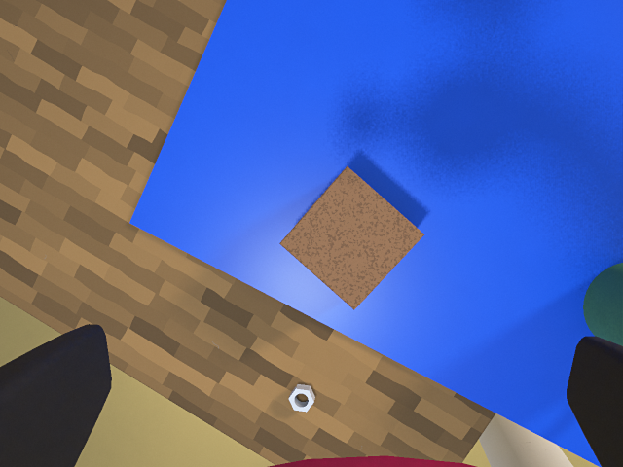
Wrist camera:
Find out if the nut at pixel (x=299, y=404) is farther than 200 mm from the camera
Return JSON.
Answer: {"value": true}
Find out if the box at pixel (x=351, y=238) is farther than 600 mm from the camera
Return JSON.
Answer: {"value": false}
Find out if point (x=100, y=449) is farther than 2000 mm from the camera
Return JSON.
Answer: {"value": false}
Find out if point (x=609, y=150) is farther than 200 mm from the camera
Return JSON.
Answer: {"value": true}
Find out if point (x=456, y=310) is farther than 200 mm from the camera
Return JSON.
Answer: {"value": true}
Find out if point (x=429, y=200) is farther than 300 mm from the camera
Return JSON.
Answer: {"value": true}
